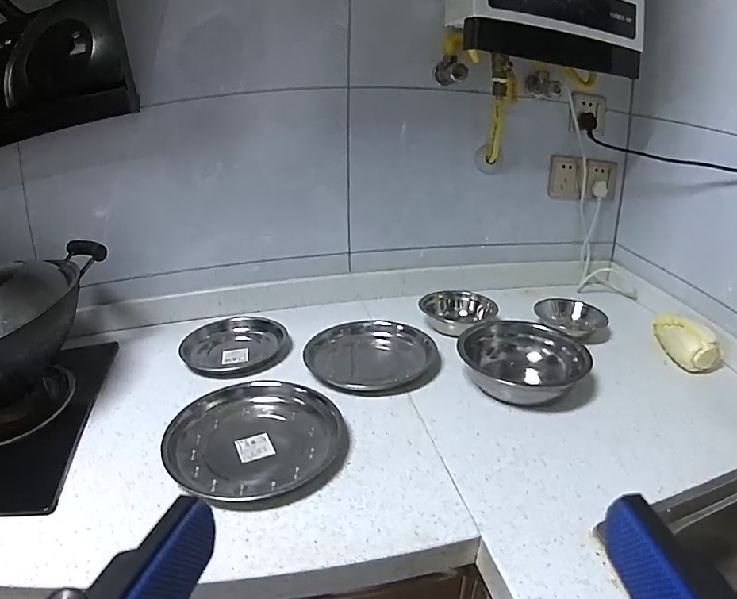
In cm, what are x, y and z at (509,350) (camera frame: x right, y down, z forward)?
(20.7, 7.3, 68.9)

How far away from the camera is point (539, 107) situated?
86.0 cm

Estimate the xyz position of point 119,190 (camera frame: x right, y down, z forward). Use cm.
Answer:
(-44.6, -20.4, 77.6)

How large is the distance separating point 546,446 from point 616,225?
0.686m

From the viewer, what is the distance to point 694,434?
0.524 meters

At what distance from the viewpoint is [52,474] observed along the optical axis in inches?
18.64

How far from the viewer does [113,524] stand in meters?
0.420

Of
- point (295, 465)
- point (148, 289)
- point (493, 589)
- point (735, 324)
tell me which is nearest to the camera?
point (493, 589)

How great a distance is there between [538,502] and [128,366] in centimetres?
64.1

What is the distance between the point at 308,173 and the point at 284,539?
617mm

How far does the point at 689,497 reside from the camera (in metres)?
0.413

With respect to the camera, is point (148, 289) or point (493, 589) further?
point (148, 289)

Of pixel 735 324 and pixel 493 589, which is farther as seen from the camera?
pixel 735 324

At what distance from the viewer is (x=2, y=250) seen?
2.449 ft

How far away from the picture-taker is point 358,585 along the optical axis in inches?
15.89

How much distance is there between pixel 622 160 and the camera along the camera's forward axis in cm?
93.8

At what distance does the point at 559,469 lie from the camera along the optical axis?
1.608 ft

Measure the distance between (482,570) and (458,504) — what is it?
74mm

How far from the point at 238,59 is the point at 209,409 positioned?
1.853 feet

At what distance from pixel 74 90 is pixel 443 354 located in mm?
737

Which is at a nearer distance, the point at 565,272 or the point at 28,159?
the point at 28,159

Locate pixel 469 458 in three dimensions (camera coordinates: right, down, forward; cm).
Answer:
(11.2, 17.7, 51.6)

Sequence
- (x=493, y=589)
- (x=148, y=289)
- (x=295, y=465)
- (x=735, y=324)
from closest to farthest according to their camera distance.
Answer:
1. (x=493, y=589)
2. (x=295, y=465)
3. (x=735, y=324)
4. (x=148, y=289)
